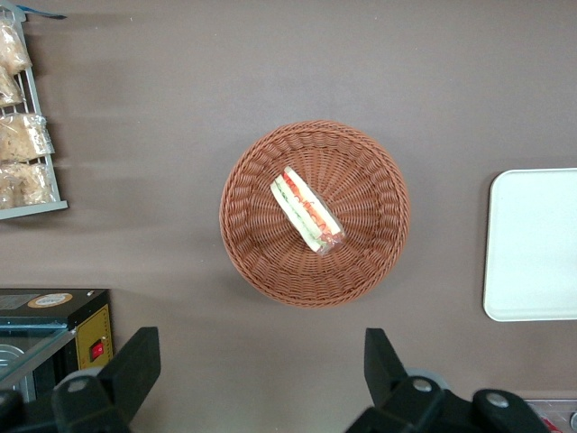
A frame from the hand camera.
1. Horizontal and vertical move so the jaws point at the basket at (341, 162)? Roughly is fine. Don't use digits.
ten centimetres to the right, then eight centimetres up
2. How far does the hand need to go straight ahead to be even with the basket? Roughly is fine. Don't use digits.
forty-two centimetres
